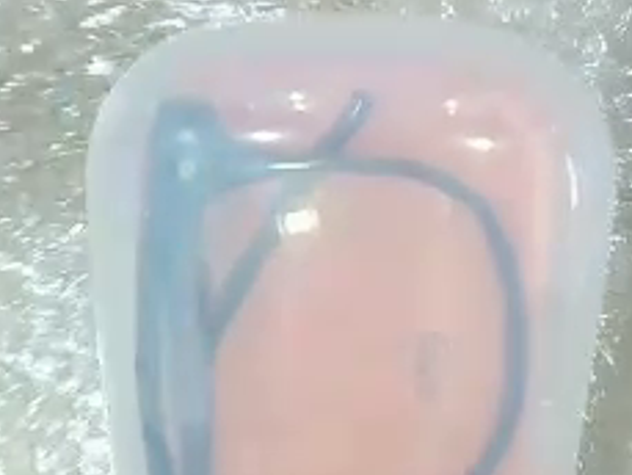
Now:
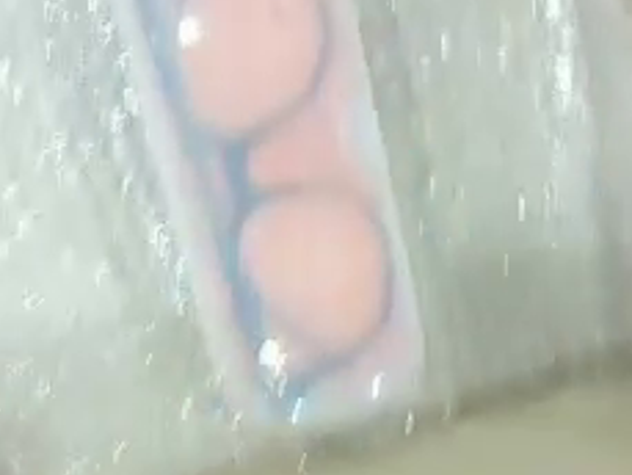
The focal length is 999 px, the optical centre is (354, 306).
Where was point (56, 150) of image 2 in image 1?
[34, 379]
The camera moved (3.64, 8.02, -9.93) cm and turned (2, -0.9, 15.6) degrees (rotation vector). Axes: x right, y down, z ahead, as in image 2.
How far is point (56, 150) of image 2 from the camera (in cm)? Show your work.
In image 1: (34, 379)
Lens distortion: too large to triangulate
Estimated depth ~ 27.9 cm
